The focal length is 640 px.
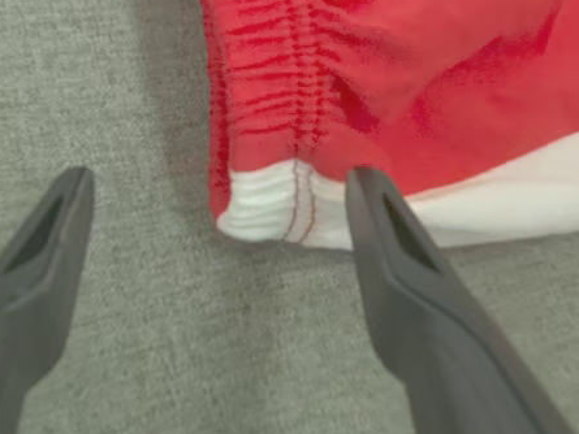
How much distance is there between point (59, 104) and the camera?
0.120 m

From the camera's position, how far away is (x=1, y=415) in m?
0.071

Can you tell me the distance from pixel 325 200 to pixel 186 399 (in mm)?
43

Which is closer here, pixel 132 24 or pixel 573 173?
pixel 132 24

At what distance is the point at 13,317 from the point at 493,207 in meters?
0.097

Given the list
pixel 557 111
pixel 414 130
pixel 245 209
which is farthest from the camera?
pixel 557 111

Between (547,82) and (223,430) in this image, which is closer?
(223,430)

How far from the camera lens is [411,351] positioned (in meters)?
0.085

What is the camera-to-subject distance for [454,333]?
79mm

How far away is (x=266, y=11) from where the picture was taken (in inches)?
4.09

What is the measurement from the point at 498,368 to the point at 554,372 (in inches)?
3.33

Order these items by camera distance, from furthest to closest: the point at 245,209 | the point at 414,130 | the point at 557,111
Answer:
the point at 557,111
the point at 414,130
the point at 245,209

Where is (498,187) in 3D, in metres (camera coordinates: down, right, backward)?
(-0.006, 0.043, -0.138)

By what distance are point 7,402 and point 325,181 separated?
0.062 metres

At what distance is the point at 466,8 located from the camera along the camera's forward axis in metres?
0.122

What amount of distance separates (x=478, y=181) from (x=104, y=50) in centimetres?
8.3

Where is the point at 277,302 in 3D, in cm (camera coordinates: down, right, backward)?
(1.6, -0.3, -12.7)

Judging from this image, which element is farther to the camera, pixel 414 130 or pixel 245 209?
pixel 414 130

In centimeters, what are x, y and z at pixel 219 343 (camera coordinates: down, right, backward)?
(2.3, -1.3, -12.1)

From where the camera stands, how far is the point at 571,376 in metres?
0.152

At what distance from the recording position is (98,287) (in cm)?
11.5

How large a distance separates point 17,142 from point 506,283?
0.107 metres

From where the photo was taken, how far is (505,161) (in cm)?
14.7
